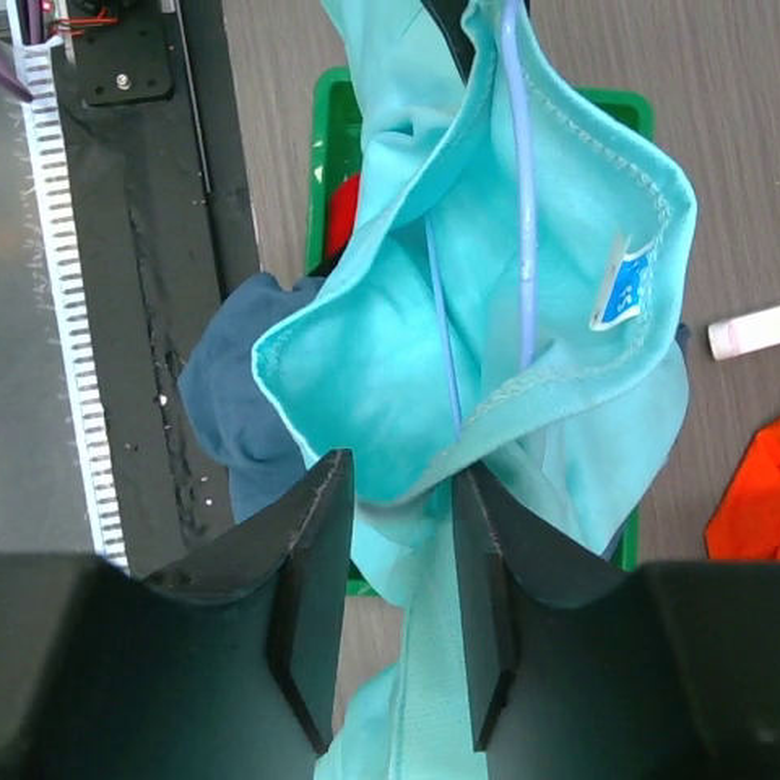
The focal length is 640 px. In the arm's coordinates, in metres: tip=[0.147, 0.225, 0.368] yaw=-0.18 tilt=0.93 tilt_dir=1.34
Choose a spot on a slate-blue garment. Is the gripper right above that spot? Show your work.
Slate-blue garment: at (241, 431)
Spot straight below the gripper: (386, 450)
Offset right in the image ≈ -0.079 m
Offset up in the image ≈ 0.006 m
Image right, in the arm's axes = (cos(yaw), sin(yaw)) = (cos(-0.18), sin(-0.18)) = (0.984, -0.179)
Image up, in the arm's axes = (-sin(yaw), cos(yaw)) = (0.179, 0.984)
Move = offset right · image right + offset up · image up = -0.079 · (0.984, -0.179) + 0.006 · (0.179, 0.984) = (-0.077, 0.020) m
Target = tip + move = (0.147, 0.225) + (-0.077, 0.020) = (0.070, 0.245) m
Distance to move = √((-0.077)² + 0.020²) = 0.080 m
Lined up (within 0.02 m)? 0.080 ≥ 0.02, so no
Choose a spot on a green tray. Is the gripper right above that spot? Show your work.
Green tray: at (335, 114)
Spot straight below the gripper: (386, 450)
Offset right in the image ≈ -0.033 m
Offset up in the image ≈ 0.233 m
Image right, in the arm's axes = (cos(yaw), sin(yaw)) = (cos(-0.18), sin(-0.18)) = (0.984, -0.179)
Image up, in the arm's axes = (-sin(yaw), cos(yaw)) = (0.179, 0.984)
Move = offset right · image right + offset up · image up = -0.033 · (0.984, -0.179) + 0.233 · (0.179, 0.984) = (0.009, 0.235) m
Target = tip + move = (0.147, 0.225) + (0.009, 0.235) = (0.156, 0.460) m
Distance to move = √(0.009² + 0.235²) = 0.235 m
Lined up (within 0.02 m)? 0.235 ≥ 0.02, so no
